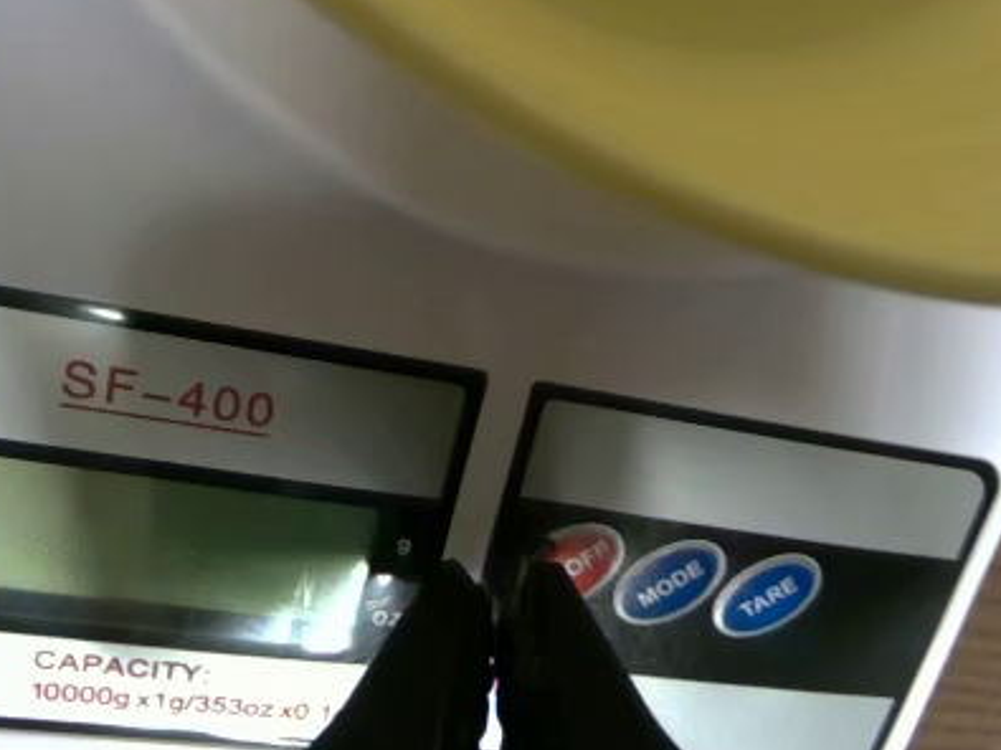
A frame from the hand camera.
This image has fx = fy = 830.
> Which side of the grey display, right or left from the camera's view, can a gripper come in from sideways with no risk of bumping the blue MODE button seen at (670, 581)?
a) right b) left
b)
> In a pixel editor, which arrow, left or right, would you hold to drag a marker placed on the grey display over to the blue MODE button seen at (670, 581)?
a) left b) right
b)
